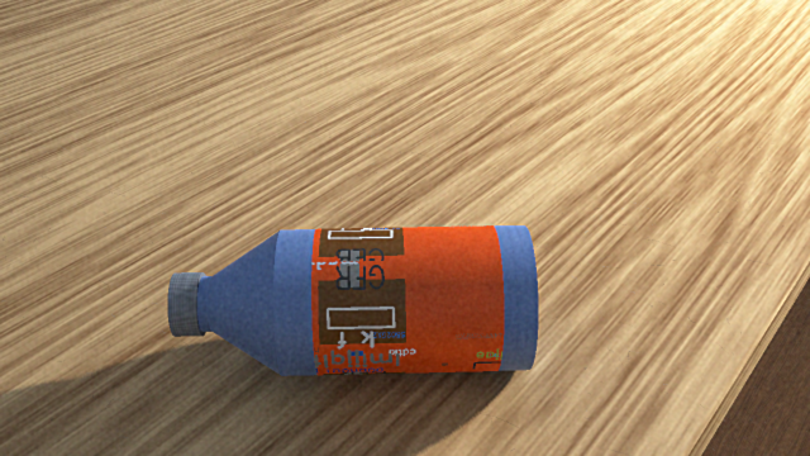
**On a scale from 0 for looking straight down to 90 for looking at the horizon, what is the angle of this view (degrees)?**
56°

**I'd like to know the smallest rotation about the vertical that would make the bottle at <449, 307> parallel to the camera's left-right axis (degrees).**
2°

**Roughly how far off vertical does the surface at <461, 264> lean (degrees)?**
65°

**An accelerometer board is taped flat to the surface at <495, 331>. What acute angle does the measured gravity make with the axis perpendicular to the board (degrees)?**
76°

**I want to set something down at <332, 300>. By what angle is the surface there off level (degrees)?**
51°

